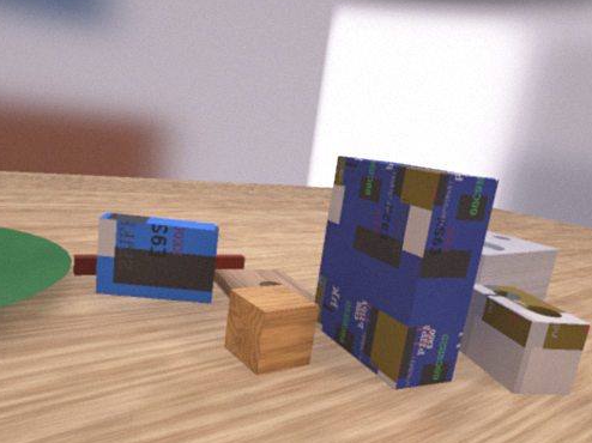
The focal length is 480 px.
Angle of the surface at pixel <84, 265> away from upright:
0 deg
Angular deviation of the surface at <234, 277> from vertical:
90 deg
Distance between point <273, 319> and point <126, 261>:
0.151 meters
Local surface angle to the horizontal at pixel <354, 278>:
90 deg
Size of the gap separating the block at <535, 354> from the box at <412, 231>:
0.035 meters
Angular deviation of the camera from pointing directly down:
80 deg
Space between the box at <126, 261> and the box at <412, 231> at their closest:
0.082 meters
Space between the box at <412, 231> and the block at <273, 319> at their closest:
0.036 meters
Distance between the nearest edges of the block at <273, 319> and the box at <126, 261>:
0.073 meters
